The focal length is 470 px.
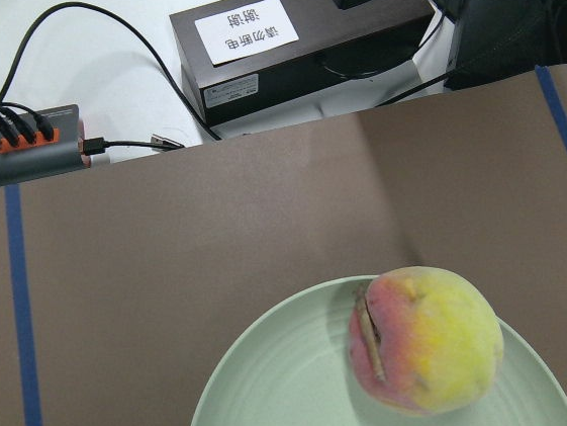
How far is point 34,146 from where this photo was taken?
1.334 feet

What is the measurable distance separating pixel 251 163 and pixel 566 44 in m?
0.361

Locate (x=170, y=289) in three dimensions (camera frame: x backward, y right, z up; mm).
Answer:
(-307, -75, -51)

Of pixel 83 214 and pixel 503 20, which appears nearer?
pixel 83 214

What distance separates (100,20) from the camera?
1.573ft

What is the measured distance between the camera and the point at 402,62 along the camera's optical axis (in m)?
0.483

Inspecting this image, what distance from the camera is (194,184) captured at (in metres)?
0.331

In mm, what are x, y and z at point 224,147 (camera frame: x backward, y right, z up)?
(-341, -43, 48)

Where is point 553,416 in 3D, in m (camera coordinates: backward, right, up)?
(-0.276, 0.160, -0.120)

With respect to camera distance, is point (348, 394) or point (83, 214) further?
point (83, 214)

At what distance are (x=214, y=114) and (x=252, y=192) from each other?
13.7 centimetres

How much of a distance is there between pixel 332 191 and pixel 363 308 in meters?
0.097

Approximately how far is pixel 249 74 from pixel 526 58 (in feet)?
0.920

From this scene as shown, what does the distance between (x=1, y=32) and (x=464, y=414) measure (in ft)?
1.747

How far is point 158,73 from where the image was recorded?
0.467m

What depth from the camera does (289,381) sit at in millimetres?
287

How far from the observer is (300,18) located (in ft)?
1.367

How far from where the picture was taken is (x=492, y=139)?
357 millimetres

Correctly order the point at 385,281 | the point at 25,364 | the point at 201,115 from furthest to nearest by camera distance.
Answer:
the point at 201,115 → the point at 25,364 → the point at 385,281

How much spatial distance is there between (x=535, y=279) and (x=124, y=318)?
0.915 feet

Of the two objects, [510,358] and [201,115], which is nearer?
[510,358]

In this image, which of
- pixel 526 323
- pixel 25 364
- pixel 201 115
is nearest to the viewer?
pixel 25 364

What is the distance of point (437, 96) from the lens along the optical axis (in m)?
0.365
